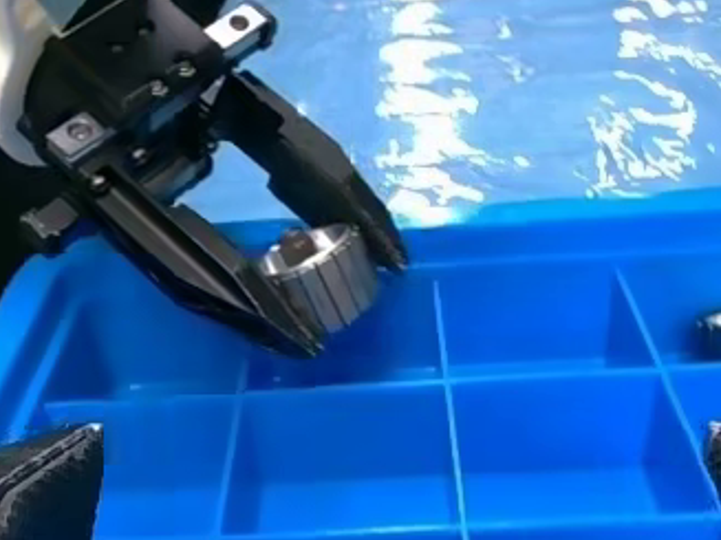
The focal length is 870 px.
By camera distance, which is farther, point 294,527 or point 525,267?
point 525,267

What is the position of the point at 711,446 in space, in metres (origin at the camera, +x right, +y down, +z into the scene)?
(0.041, 0.021, 0.104)

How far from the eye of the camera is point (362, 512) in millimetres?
228

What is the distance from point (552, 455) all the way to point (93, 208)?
139 millimetres

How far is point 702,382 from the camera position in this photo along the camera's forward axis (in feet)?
0.747

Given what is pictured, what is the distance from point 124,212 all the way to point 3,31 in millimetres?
53

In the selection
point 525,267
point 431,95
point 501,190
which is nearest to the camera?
point 525,267

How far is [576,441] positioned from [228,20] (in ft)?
0.500

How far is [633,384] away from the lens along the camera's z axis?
227 mm

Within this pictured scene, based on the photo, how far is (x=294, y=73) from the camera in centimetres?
56.4

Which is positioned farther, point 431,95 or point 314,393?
point 431,95

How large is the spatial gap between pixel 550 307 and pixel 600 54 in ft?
1.050

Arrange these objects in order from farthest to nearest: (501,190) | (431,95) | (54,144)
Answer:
(431,95)
(501,190)
(54,144)

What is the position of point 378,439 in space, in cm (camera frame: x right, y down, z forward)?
(0.5, 4.6, 23.3)

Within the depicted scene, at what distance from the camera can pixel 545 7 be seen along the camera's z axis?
0.632m

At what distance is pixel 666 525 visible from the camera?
18.5 centimetres

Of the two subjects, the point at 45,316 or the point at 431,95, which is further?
the point at 431,95

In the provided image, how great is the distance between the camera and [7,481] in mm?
75

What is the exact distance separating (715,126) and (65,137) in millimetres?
344

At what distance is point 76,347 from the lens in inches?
10.25

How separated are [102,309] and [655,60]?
38.9 centimetres

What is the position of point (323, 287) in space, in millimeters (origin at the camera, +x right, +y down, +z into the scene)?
(-10, 5, 227)

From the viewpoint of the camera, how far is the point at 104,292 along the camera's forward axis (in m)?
0.269
